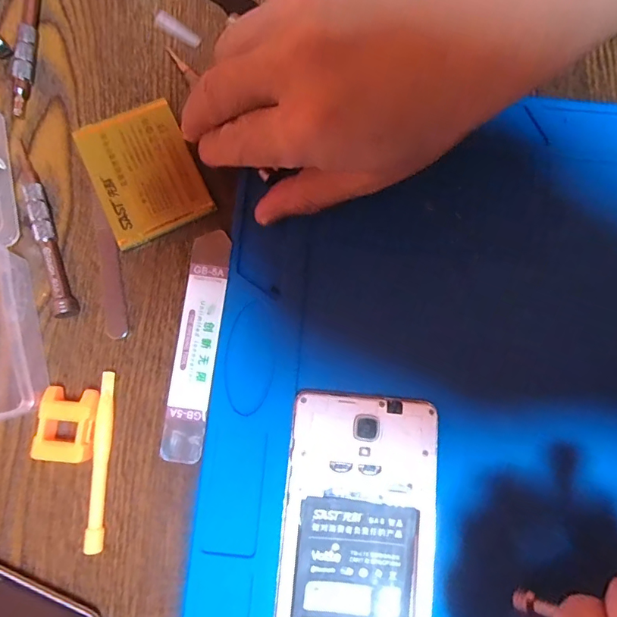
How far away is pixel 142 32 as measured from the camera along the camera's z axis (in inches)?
10.73

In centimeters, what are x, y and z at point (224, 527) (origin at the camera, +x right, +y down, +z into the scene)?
(-4.0, 10.5, 22.2)

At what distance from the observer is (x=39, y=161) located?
0.256 meters

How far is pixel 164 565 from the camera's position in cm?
22.0

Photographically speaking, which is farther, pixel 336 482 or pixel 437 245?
pixel 437 245

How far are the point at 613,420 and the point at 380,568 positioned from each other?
136 mm

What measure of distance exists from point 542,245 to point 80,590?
289mm

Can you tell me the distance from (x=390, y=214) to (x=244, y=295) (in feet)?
0.291

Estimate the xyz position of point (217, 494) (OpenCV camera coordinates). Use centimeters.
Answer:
(-4.4, 9.1, 22.5)

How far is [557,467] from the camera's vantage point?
22.8 cm

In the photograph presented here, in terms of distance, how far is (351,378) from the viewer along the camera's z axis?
23.5 centimetres

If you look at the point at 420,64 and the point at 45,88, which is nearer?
the point at 420,64

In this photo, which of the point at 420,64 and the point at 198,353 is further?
the point at 198,353

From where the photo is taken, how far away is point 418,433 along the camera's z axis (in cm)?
22.1

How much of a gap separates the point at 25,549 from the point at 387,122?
0.837 ft

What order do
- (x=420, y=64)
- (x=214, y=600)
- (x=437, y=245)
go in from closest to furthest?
(x=420, y=64), (x=214, y=600), (x=437, y=245)

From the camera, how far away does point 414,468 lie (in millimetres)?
219

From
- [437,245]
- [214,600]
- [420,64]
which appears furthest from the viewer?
[437,245]

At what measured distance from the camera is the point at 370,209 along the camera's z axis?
0.246 metres

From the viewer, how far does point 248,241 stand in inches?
9.57

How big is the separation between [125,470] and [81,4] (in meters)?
0.271

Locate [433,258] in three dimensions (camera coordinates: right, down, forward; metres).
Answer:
(0.067, -0.026, 0.245)

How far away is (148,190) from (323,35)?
12.6 cm
